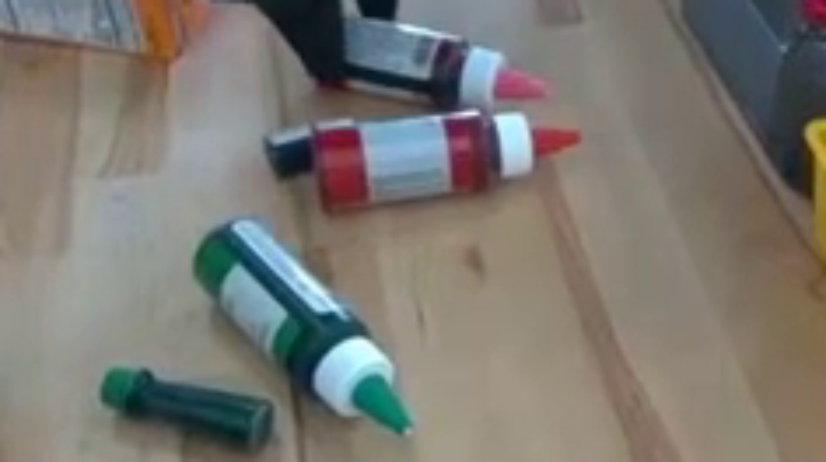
(1) would the green bottle @ (281,309) be more than 1 cm across
Reply YES or NO.
Solution: YES
(2) In this picture, how far from the camera is the green bottle @ (281,309)? Answer in a sentence.
Solution: That's 42.8 cm.
